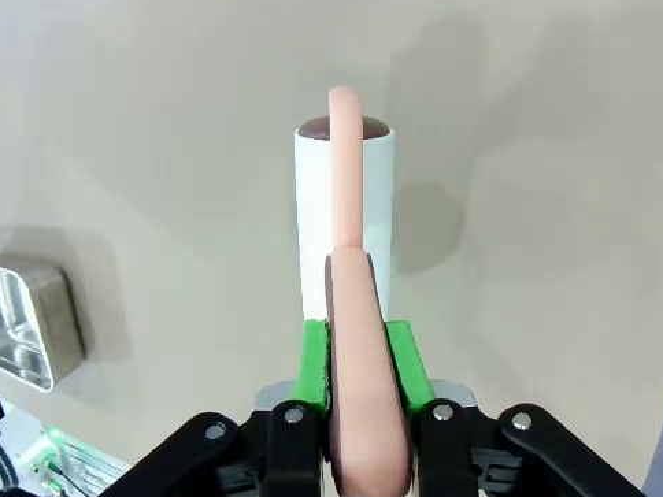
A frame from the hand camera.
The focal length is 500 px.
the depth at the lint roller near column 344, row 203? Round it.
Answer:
7in
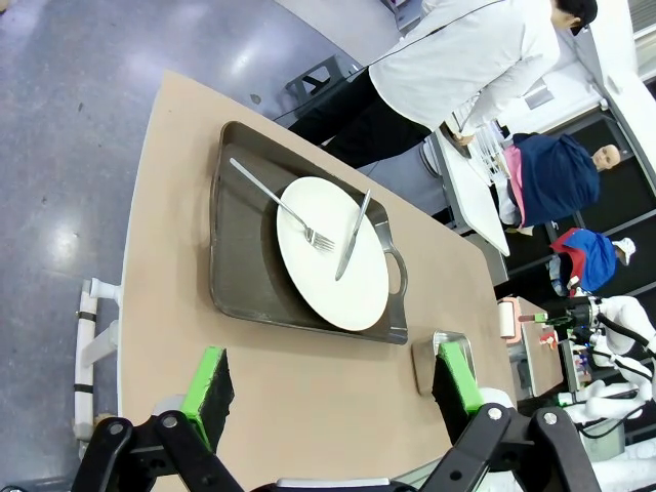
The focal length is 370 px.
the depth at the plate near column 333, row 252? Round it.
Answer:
23in
